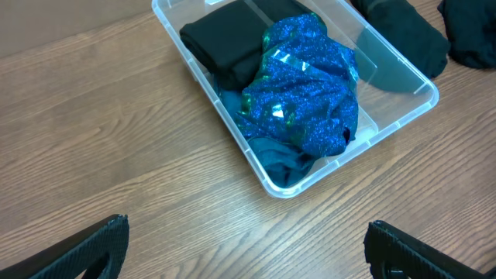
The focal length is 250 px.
Which way is the container at (397, 93) from the fingertips, left or right, and how far?
[1] 231 millimeters to the left
[2] 231 millimeters to the right

2

Teleop check — nudging the hand 200 millimeters forward, would it still be short of the container at (397, 93)?
[1] No
[2] Yes

2

